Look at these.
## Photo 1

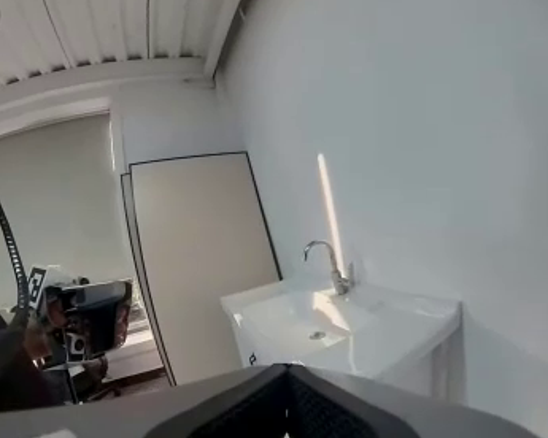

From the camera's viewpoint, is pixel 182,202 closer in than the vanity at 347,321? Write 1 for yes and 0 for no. 0
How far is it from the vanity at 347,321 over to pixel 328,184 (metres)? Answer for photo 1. 0.61 metres
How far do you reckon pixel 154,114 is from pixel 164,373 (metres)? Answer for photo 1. 2.42 metres
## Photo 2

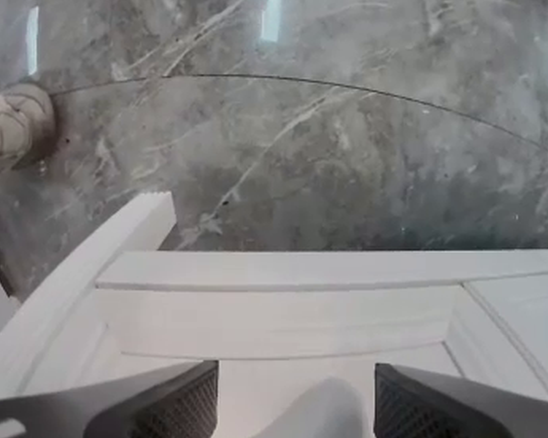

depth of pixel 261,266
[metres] 0.19 metres
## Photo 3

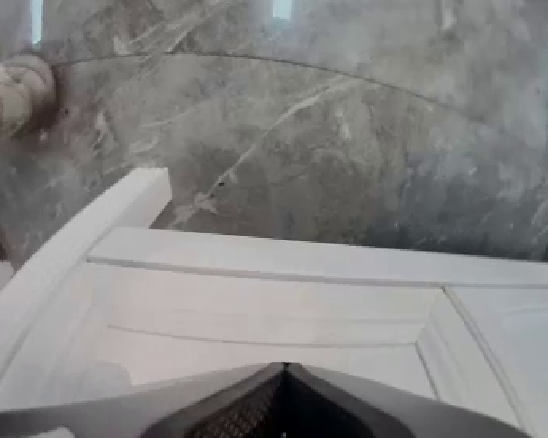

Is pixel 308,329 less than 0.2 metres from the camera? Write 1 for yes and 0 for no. 1
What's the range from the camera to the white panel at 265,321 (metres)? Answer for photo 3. 0.14 metres
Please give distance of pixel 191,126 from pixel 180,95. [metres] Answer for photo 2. 0.04 metres
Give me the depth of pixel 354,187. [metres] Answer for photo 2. 0.36 metres
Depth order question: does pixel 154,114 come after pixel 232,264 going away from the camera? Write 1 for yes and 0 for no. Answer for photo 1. 1
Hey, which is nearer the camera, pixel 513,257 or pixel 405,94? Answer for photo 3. pixel 405,94
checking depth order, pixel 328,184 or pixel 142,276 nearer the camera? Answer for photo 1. pixel 328,184
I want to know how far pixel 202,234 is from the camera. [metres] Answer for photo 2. 0.39 metres
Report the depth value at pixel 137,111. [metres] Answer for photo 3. 0.31 metres
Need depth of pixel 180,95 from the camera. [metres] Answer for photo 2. 0.30 metres
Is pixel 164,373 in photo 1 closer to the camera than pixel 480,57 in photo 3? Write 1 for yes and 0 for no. 0
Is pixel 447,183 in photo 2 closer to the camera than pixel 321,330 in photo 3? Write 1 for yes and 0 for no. 0
